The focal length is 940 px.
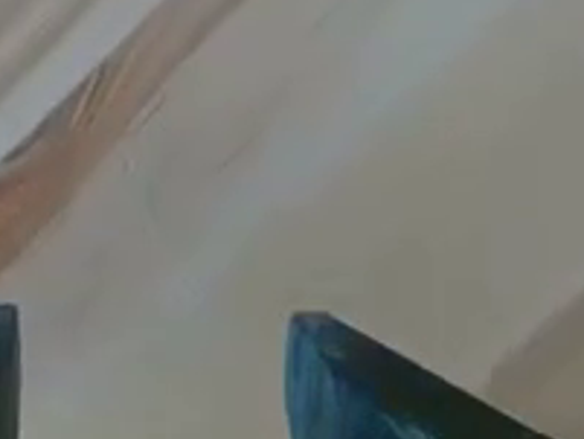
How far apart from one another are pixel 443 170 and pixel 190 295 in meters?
0.053

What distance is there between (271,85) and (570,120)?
0.056 m

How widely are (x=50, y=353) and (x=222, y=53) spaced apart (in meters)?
0.067

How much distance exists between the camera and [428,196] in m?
0.188

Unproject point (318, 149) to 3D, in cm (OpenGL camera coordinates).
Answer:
(0.4, 1.3, -18.5)

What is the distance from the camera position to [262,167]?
184 millimetres

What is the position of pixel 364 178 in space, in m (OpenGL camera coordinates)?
(0.013, 0.008, -0.187)

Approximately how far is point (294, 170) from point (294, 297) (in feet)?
0.081

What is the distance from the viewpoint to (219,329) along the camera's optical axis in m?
0.185

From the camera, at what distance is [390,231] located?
18.8 cm

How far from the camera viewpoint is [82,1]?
17.8 cm

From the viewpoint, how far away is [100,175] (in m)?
0.180

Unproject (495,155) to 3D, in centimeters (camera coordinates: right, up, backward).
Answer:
(3.7, 1.2, -18.9)

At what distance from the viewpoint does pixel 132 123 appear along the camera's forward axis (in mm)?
180

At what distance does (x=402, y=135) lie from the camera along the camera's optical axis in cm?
18.7

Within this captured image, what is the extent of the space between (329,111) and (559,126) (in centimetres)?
4.2

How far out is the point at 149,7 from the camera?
0.589ft

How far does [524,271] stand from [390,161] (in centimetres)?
3.2
